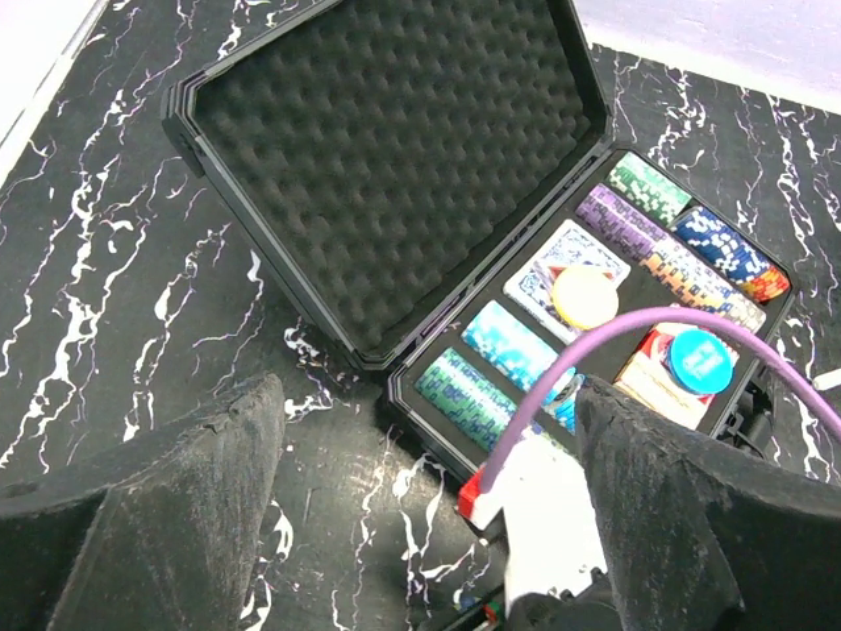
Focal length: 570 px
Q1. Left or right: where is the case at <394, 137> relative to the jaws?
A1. Confirmed: left.

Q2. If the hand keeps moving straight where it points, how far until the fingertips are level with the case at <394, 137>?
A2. The case at <394, 137> is 27.3 cm ahead.

